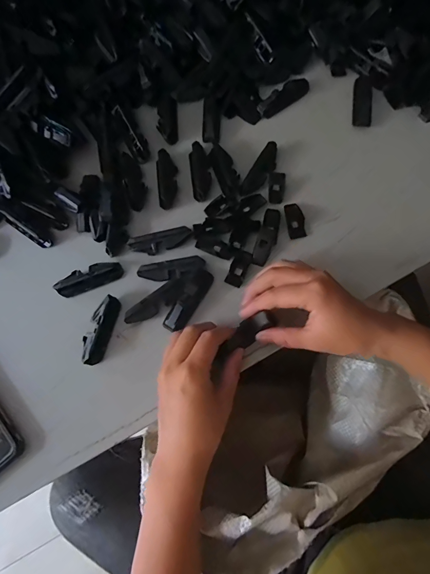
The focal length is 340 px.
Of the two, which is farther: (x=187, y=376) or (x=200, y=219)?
(x=200, y=219)

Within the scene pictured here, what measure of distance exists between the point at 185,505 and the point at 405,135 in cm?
45.8

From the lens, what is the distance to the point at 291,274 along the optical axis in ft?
1.066

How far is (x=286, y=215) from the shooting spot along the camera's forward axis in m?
0.391

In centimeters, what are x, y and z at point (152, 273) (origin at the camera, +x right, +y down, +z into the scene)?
(-6.8, -1.4, 37.1)

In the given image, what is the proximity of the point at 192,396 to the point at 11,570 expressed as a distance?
136.7 centimetres

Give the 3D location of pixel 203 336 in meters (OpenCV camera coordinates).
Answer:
(-0.010, 0.044, 0.308)

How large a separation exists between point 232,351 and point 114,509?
11.58 inches

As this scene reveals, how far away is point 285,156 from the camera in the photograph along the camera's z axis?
413mm

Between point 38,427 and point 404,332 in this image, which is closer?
point 404,332

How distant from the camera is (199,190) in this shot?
0.403 meters

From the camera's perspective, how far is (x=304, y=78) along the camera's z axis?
1.424 feet

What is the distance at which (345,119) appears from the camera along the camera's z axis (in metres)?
0.424

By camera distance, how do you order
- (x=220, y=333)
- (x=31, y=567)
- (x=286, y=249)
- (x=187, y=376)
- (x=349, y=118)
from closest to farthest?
(x=187, y=376) < (x=220, y=333) < (x=286, y=249) < (x=349, y=118) < (x=31, y=567)

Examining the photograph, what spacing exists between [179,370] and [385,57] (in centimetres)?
43.7

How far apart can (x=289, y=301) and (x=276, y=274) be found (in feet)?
0.110

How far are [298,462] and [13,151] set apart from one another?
534 mm

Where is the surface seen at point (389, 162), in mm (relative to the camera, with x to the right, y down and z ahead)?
(207, -147, 407)

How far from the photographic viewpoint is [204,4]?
40.4cm

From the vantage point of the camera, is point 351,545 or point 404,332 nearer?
point 404,332

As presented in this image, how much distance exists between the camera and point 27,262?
394 mm

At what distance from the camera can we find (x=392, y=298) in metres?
0.412

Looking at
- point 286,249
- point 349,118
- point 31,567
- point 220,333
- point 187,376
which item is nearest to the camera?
point 187,376
